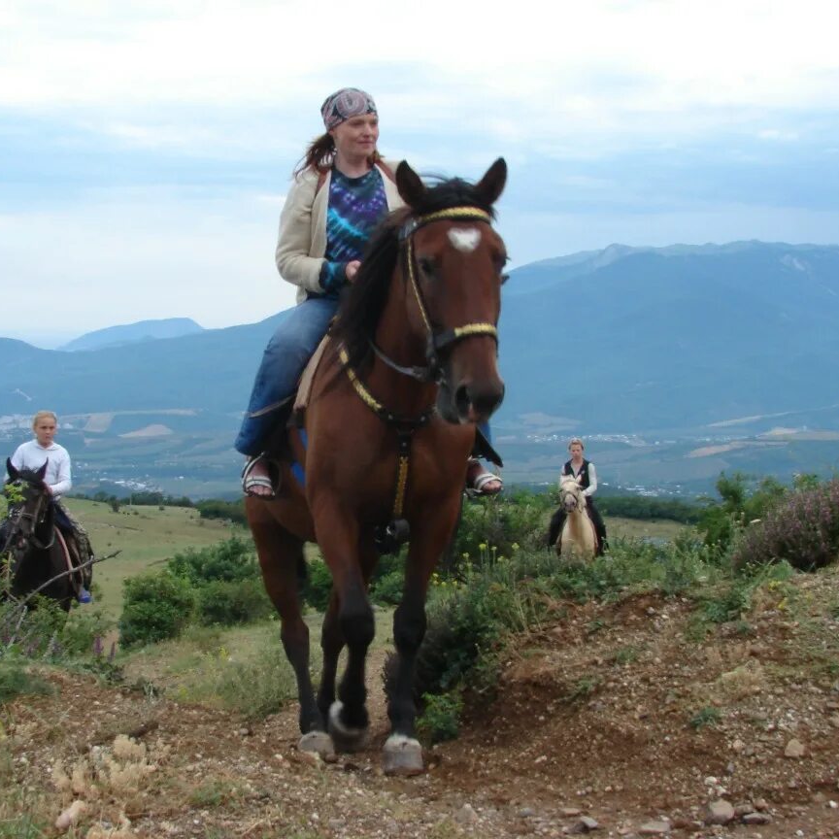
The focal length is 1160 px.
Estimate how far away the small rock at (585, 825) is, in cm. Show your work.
Endpoints: (570, 827), (601, 827)
Real span ~ 13.6 cm
Apparent span = 601 - 570 = 31 px
Depth = focal length * real span / apparent span = 1160 * 13.6 / 31 = 508.9 cm
